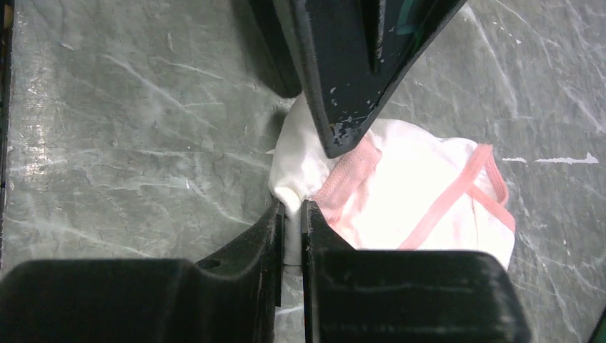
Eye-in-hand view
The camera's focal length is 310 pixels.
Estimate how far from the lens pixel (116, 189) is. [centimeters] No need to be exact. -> About 13 cm.
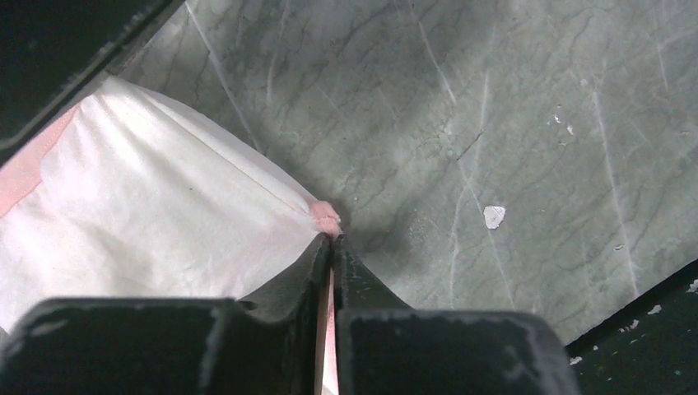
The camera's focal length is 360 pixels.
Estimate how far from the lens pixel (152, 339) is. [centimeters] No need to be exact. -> About 3 cm.
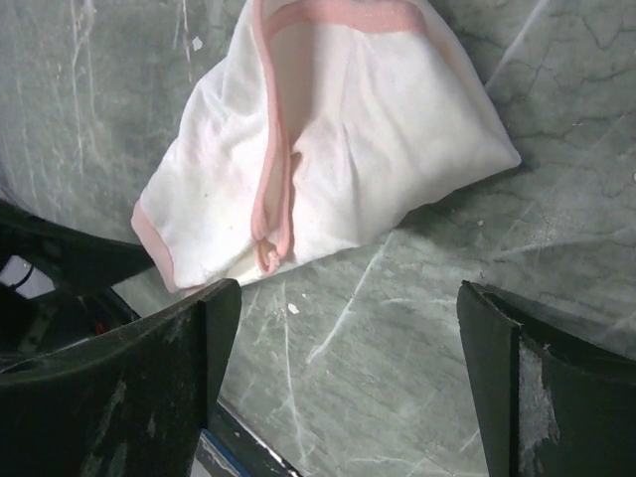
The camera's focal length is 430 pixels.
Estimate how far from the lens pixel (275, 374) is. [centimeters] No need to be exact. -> About 27 cm.
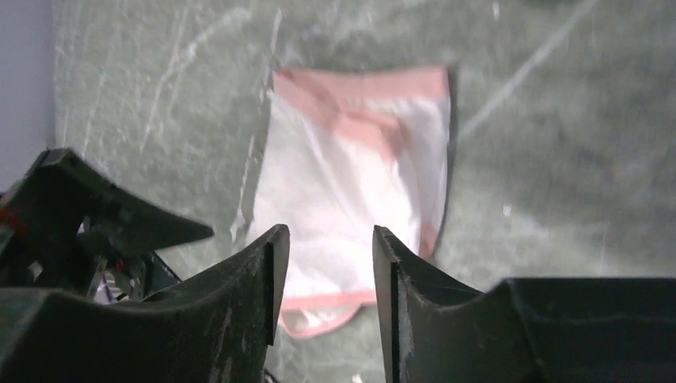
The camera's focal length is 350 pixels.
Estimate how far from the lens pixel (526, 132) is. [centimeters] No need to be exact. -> About 18 cm.
